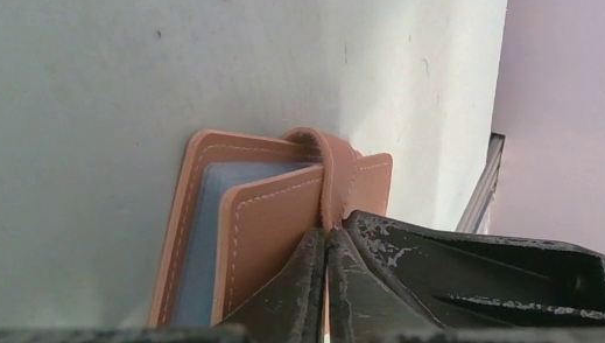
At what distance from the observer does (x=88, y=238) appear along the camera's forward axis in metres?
0.109

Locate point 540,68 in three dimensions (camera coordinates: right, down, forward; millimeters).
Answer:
(260, -113, 531)

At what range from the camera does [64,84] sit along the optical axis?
0.312 ft

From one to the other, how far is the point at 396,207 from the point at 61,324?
21.8 cm

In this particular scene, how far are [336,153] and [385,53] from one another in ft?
0.295

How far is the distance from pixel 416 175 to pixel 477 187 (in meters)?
0.250

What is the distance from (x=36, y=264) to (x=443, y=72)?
0.877 ft

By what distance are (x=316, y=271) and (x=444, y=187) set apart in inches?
12.32

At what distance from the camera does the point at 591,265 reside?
14.8 cm

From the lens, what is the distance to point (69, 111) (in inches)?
3.84

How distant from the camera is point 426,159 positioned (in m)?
0.328

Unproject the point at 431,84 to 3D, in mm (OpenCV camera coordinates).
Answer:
(78, -52, 299)

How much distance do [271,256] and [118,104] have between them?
0.054 metres

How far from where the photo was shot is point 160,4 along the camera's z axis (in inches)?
4.30

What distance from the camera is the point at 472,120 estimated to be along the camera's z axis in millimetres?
431

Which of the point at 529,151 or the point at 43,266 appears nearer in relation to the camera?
the point at 43,266

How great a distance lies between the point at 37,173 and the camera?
9.5 cm

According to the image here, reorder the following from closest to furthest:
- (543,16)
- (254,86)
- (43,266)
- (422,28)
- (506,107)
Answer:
(43,266) → (254,86) → (422,28) → (543,16) → (506,107)

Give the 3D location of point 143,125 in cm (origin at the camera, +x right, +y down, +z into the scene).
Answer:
(-3.5, -1.0, 11.4)

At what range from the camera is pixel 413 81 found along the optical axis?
26.6 centimetres

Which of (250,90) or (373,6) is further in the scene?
(373,6)

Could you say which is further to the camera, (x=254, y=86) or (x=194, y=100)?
(x=254, y=86)

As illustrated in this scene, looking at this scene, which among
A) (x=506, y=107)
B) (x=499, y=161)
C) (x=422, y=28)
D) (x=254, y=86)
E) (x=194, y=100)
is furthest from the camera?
(x=499, y=161)
